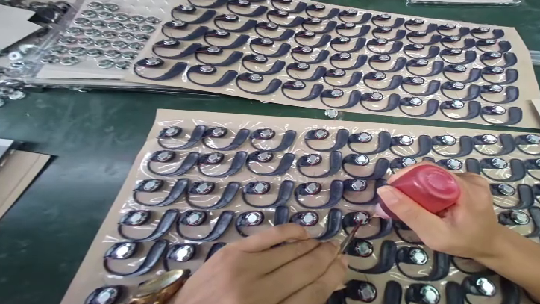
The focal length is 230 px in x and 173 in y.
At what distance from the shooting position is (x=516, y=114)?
22.8 cm

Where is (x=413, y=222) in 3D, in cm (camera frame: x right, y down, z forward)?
(10.4, 6.9, 16.8)

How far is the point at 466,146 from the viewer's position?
0.244m

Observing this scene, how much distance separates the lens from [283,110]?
12.06 inches

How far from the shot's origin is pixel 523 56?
0.229m

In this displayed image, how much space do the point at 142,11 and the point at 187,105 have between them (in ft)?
0.631

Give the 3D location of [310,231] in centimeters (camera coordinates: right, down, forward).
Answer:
(4.6, 10.7, 27.4)

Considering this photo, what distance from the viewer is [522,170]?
0.744ft

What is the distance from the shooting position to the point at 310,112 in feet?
0.974

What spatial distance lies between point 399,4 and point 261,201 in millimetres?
462

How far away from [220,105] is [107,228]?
0.650ft

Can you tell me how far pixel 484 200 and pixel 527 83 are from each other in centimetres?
28.0

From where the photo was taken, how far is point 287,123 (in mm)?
300

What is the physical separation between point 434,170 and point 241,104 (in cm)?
25.3

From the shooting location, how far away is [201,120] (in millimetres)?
324

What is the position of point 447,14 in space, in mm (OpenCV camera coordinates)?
(297, -312, 281)

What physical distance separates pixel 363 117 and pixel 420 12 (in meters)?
0.290

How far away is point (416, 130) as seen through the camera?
0.264m
